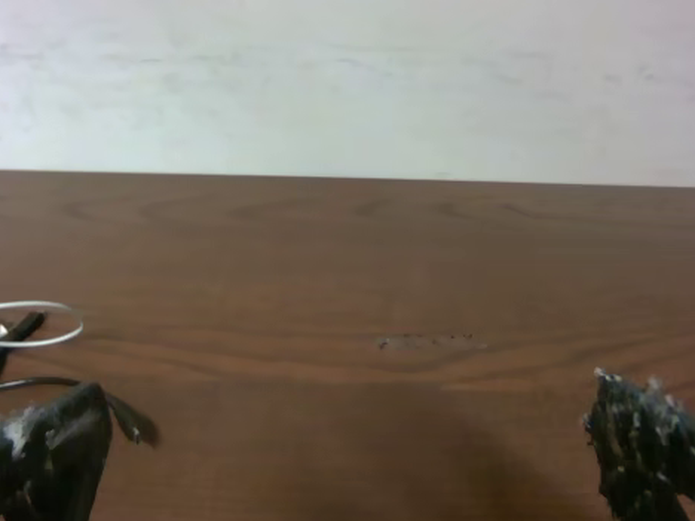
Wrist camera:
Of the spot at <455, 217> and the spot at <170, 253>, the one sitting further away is the spot at <455, 217>.
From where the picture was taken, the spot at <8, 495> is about 6.4 centimetres away.
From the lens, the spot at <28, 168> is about 61.8 centimetres away.
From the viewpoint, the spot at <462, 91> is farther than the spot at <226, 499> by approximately 29.9 centimetres.
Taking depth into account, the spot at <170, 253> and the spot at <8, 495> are 41.5 centimetres apart.
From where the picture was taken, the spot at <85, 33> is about 53.1 centimetres away.
